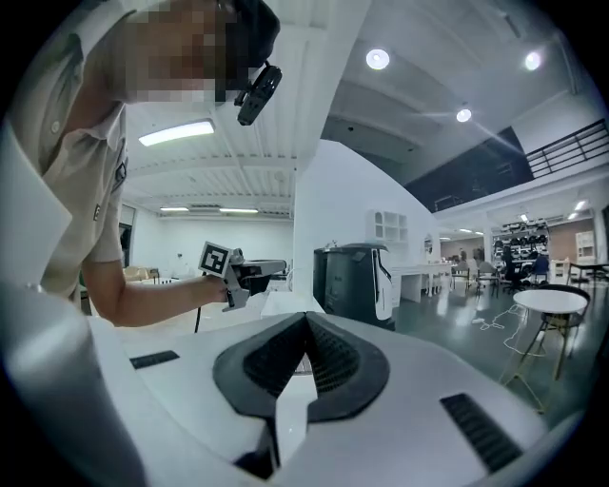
<question>How far off is pixel (x=417, y=148) from whoever took this picture, in metres? Answer in JSON.</question>
<answer>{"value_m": 5.23}</answer>
<question>Measure pixel (x=376, y=170) to pixel (x=365, y=179), straight line. Give it in metres. Answer in JSON.</question>
<answer>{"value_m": 0.51}</answer>
<question>So how far away from us is pixel (x=376, y=170) in this picture, in metres? Answer in JSON.</question>
<answer>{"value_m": 3.19}</answer>
<question>If you stretched a string from pixel (x=395, y=278) straight to pixel (x=417, y=148), how long would it be, in metres? Answer in JSON.</question>
<answer>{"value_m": 7.05}</answer>
<question>distance camera pixel (x=380, y=133)
Give it in metres. Answer in JSON.</question>
<answer>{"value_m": 4.89}</answer>
<question>If you measured straight from pixel (x=258, y=136) to pixel (x=380, y=133) with a ruler, what would you get, in metres? Answer in JSON.</question>
<answer>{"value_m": 5.82}</answer>
<question>From where the camera stands, is pixel (x=365, y=179) or pixel (x=258, y=136) closer? Answer in JSON.</question>
<answer>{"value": "pixel (x=258, y=136)"}</answer>
<question>Work out whether pixel (x=395, y=278) or pixel (x=332, y=309) is the more distant one. Answer in JSON.</question>
<answer>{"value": "pixel (x=395, y=278)"}</answer>
